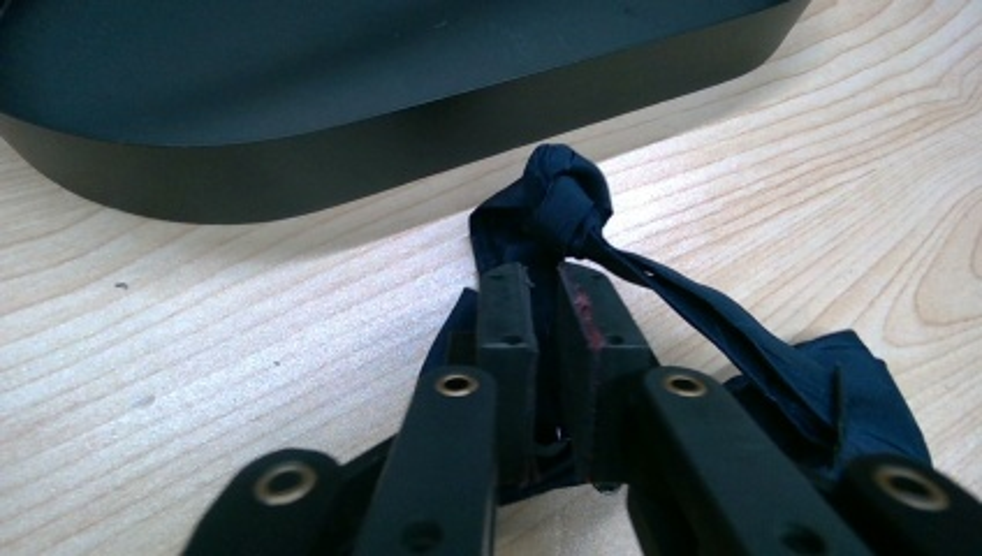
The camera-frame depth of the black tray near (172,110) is 145 mm.
